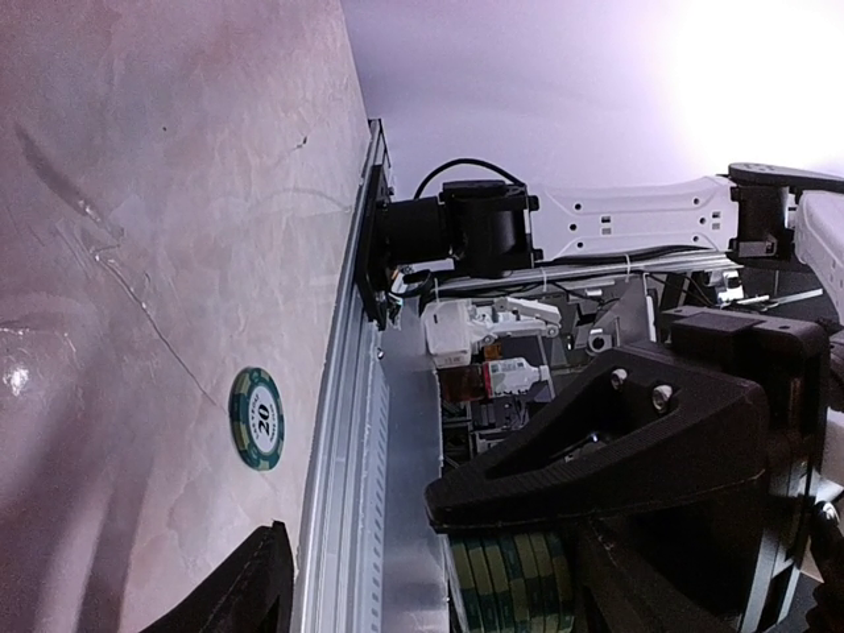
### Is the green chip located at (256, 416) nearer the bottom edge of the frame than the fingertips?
no

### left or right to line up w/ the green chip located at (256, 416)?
left

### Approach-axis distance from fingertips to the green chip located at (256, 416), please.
6.9 centimeters

